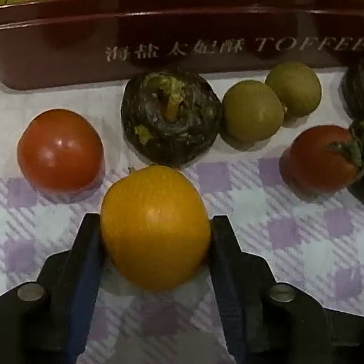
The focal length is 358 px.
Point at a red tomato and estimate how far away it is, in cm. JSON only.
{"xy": [58, 150], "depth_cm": 11.7}
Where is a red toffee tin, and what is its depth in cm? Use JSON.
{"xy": [212, 40], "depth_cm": 13.6}
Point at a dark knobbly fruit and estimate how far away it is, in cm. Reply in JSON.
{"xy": [171, 118], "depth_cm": 12.6}
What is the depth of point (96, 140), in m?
0.125
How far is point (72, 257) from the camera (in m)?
0.093
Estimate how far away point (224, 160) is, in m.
0.143
